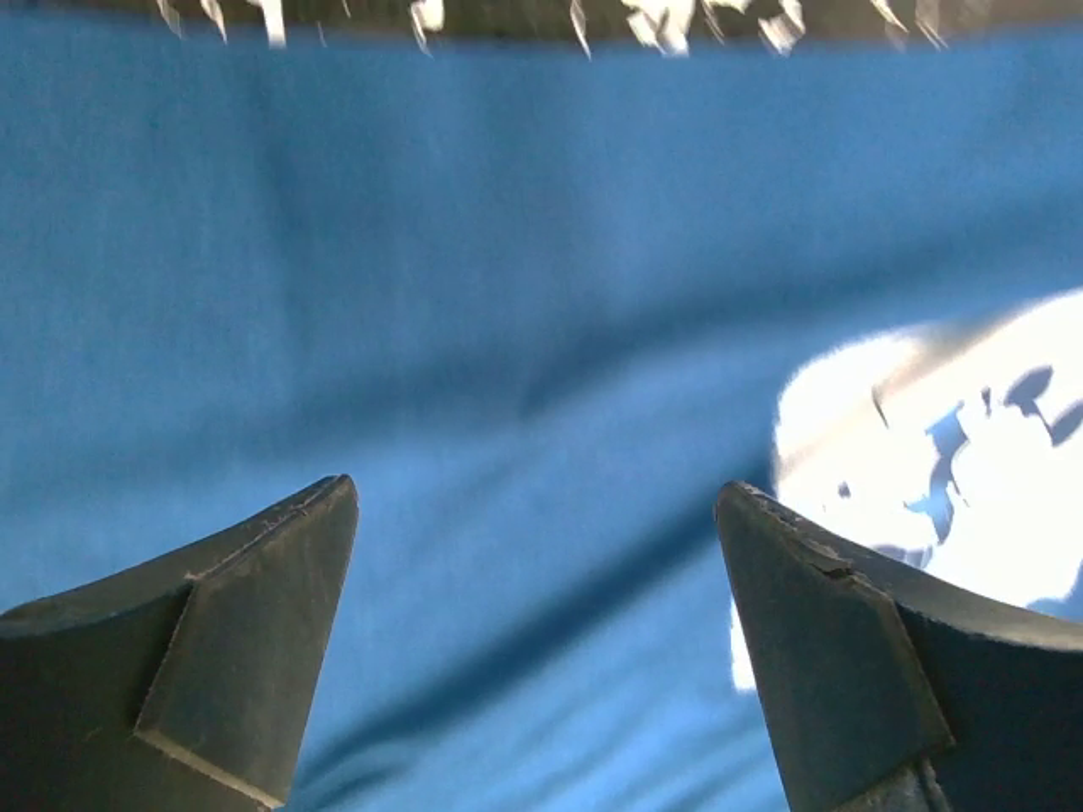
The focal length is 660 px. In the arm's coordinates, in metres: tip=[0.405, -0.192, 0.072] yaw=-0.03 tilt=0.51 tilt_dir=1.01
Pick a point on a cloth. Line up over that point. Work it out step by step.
Cloth: at (516, 288)
Spot straight below the gripper: (485, 398)
Offset right in the picture ≈ 0.010 m
Offset up in the picture ≈ 0.033 m
Picture right, in the arm's axes = (cos(yaw), sin(yaw)) = (cos(-0.03), sin(-0.03)) = (1.000, -0.030)
Picture up, in the arm's axes = (-sin(yaw), cos(yaw)) = (0.030, 1.000)
Move = offset right × picture right + offset up × picture up = 0.010 × (1.000, -0.030) + 0.033 × (0.030, 1.000) = (0.011, 0.033) m
Goal = tip + move = (0.405, -0.192) + (0.011, 0.033) = (0.416, -0.159) m
Distance to move = √(0.011² + 0.033²) = 0.035 m
Lined up to begin with (within 0.02 m)? 0.035 ≥ 0.02, so no
